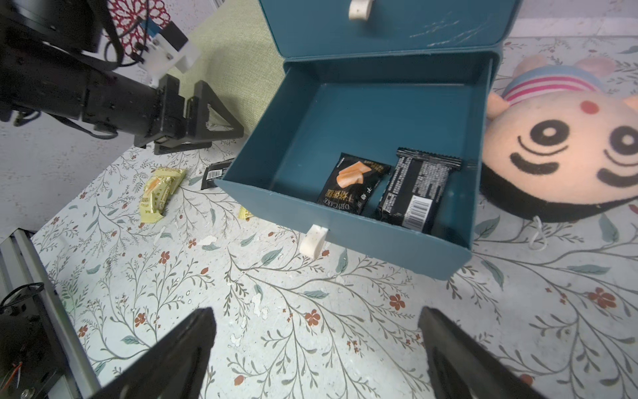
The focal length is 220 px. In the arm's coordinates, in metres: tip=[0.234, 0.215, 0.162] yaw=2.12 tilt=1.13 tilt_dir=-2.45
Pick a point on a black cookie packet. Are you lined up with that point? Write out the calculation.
Black cookie packet: at (357, 173)
Going straight down, the gripper lands at: (363, 352)
Offset right in the picture ≈ 0.022 m (measured in the arm's xy plane; from this camera angle, the point appears left of the landing spot)
Offset up in the picture ≈ 0.120 m
Picture right, in the arm's axes = (cos(yaw), sin(yaw)) = (cos(2.12), sin(2.12)) = (-0.522, 0.853)
Picture up, in the arm's axes = (-sin(yaw), cos(yaw)) = (-0.853, -0.522)
Move = offset right * picture right + offset up * picture up = 0.022 * (-0.522, 0.853) + 0.120 * (-0.853, -0.522) = (-0.114, -0.044) m
New position = tip + move = (0.234, 0.215) + (-0.114, -0.044) = (0.120, 0.171) m
Length of the move = sqrt((-0.114)^2 + (-0.044)^2) = 0.122 m
Lined up (within 0.02 m)? 0.122 >= 0.02, so no
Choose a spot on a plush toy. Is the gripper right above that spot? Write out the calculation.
Plush toy: at (559, 172)
Going straight down, the gripper lands at: (363, 352)
Offset right in the picture ≈ 0.176 m
Offset up in the picture ≈ 0.104 m
Picture right, in the arm's axes = (cos(yaw), sin(yaw)) = (cos(2.12), sin(2.12)) = (-0.522, 0.853)
Picture up, in the arm's axes = (-sin(yaw), cos(yaw)) = (-0.853, -0.522)
Move = offset right * picture right + offset up * picture up = 0.176 * (-0.522, 0.853) + 0.104 * (-0.853, -0.522) = (-0.181, 0.096) m
New position = tip + move = (0.234, 0.215) + (-0.181, 0.096) = (0.053, 0.311) m
Length of the move = sqrt((-0.181)^2 + 0.096^2) = 0.205 m
Lined up (within 0.02 m)? 0.205 >= 0.02, so no
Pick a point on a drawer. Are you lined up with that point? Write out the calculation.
Drawer: at (369, 105)
Going straight down, the gripper lands at: (363, 352)
Offset right in the picture ≈ 0.045 m
Offset up in the picture ≈ 0.220 m
Picture right, in the arm's axes = (cos(yaw), sin(yaw)) = (cos(2.12), sin(2.12)) = (-0.522, 0.853)
Picture up, in the arm's axes = (-sin(yaw), cos(yaw)) = (-0.853, -0.522)
Move = offset right * picture right + offset up * picture up = 0.045 * (-0.522, 0.853) + 0.220 * (-0.853, -0.522) = (-0.211, -0.076) m
New position = tip + move = (0.234, 0.215) + (-0.211, -0.076) = (0.023, 0.139) m
Length of the move = sqrt((-0.211)^2 + (-0.076)^2) = 0.224 m
Lined up (within 0.02 m)? 0.224 >= 0.02, so no
